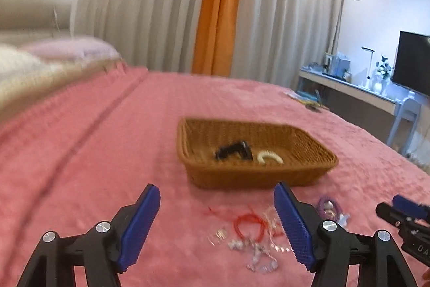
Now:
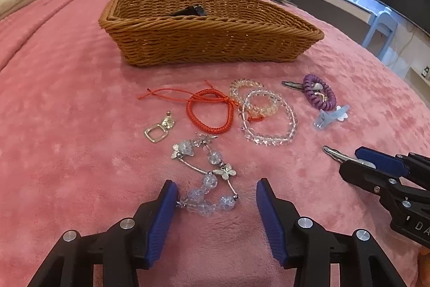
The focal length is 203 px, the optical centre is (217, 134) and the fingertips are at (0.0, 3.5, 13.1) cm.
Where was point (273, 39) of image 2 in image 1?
[298, 173]
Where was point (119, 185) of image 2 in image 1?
[190, 266]
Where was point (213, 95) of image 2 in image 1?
[252, 217]
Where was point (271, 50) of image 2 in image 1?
[297, 179]
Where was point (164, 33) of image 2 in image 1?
[223, 174]
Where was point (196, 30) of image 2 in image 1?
[244, 173]
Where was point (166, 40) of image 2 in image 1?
[223, 176]
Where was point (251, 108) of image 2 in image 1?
[276, 227]
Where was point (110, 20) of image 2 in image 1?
[185, 156]
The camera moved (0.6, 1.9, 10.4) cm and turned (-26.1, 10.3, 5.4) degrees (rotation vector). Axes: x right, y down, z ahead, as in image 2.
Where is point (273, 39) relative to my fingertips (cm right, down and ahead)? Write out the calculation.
In image 1: (298, 173)
Lens distortion: too large to triangulate
Depth ~ 21.7 cm
Right of the camera ~ 6.7 cm
Down from the camera ~ -11.3 cm
From the fingertips = (right, down, depth) - fingertips = (6.7, -11.3, 21.7) - (0.0, 3.5, 13.1) = (6.7, -14.8, 8.6) cm
Would closing now pinch that exact spot? no
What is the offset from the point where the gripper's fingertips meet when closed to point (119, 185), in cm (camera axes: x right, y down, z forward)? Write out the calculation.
In image 1: (190, 266)
Lens distortion: too large to triangulate
Depth ~ 11.2 cm
Right of the camera ~ -6.0 cm
Down from the camera ~ 3.1 cm
From the fingertips = (right, down, depth) - fingertips = (-6.0, 3.1, 11.2) - (0.0, 3.5, 13.1) = (-6.0, -0.4, -1.9) cm
Would closing now pinch that exact spot? no
